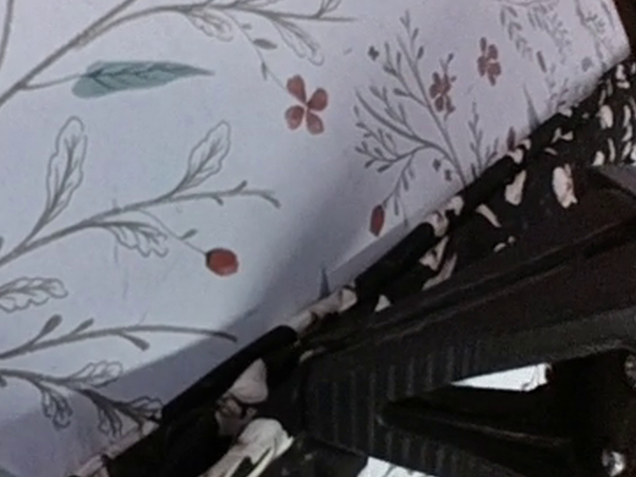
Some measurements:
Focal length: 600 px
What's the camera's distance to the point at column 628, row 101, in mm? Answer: 287 mm, roughly.
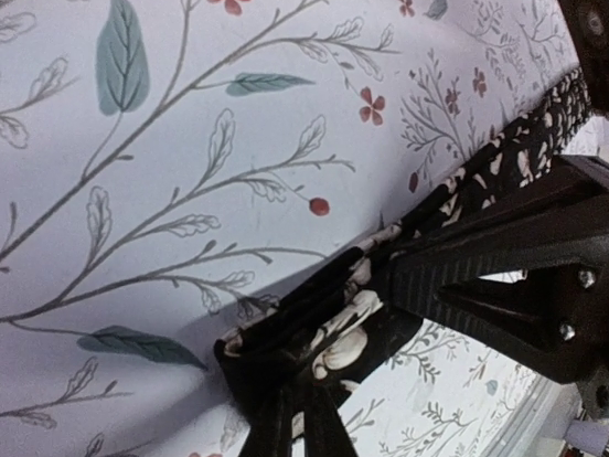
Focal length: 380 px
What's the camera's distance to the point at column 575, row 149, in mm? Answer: 336 mm, roughly.
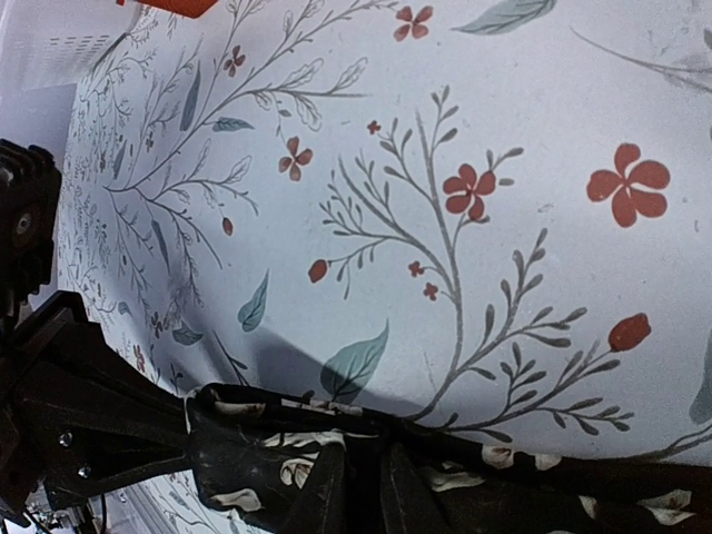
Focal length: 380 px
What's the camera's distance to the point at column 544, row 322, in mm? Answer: 73 mm, roughly.
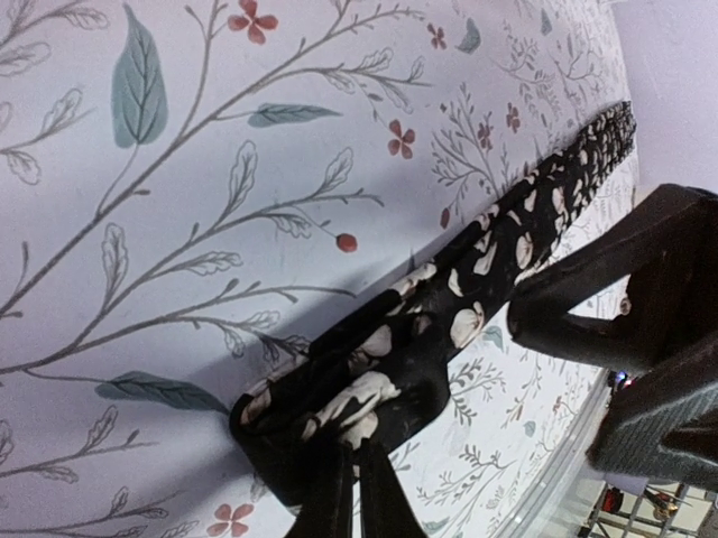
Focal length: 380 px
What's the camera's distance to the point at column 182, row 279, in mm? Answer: 81 mm, roughly.
